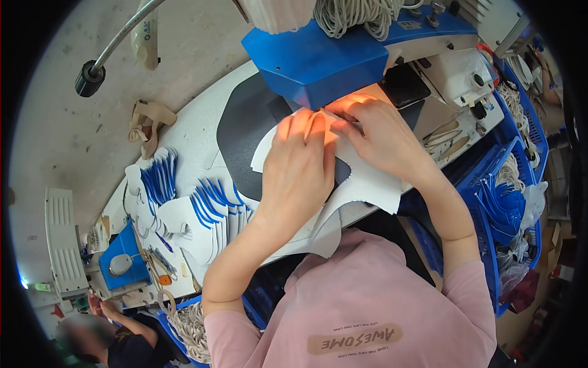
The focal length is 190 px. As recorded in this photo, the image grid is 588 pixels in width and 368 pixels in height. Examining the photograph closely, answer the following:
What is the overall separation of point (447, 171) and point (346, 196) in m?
0.854

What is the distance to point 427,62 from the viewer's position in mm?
165

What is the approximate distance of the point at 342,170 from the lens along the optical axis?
0.225 m

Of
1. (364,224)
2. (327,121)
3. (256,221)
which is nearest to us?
(256,221)

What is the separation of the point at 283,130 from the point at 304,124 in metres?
0.024

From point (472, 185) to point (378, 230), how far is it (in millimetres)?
374

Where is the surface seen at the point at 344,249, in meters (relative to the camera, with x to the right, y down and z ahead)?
(0.114, 0.136, 0.425)

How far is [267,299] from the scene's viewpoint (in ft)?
2.253

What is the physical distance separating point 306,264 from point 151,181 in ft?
1.590

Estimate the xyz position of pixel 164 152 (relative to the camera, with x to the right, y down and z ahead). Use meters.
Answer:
(-0.407, -0.121, 0.463)

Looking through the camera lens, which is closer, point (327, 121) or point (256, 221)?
point (256, 221)

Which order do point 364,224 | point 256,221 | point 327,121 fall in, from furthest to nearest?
point 364,224 > point 327,121 > point 256,221

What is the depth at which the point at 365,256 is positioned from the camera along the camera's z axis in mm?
356

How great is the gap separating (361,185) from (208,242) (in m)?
0.364

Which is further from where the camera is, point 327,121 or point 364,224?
point 364,224

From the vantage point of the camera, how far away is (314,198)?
192 mm

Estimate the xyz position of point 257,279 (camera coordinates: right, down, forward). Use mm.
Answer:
(-169, 377, 739)

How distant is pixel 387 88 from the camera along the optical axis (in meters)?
0.221

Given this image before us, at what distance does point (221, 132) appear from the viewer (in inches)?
10.23

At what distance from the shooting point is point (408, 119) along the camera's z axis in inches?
8.57

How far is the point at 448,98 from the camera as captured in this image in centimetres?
19.1

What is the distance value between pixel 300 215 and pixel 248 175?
10.1 cm
